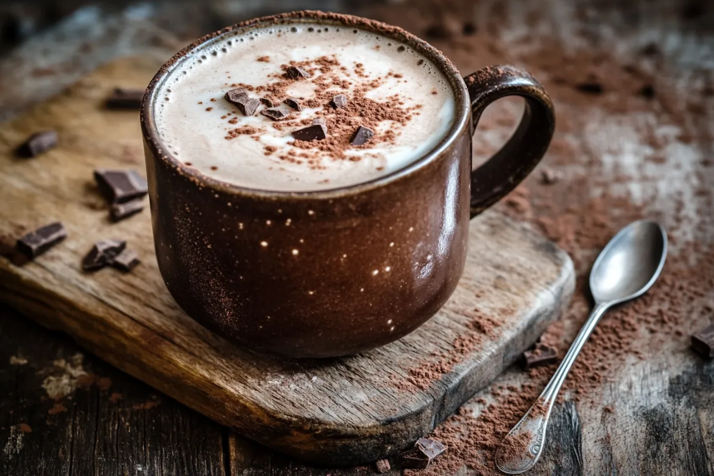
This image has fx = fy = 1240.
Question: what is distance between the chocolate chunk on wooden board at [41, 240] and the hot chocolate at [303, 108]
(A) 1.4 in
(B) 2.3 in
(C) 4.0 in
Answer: (C)

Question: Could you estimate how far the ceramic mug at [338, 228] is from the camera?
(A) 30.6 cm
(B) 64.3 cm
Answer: (A)

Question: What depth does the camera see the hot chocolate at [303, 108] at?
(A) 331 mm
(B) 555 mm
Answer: (A)

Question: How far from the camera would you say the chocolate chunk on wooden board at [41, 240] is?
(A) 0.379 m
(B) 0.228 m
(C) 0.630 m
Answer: (A)

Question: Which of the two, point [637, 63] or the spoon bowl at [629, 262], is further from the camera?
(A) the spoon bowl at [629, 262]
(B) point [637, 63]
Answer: (B)

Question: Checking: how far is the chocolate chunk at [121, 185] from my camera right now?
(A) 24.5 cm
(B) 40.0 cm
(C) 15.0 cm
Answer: (B)

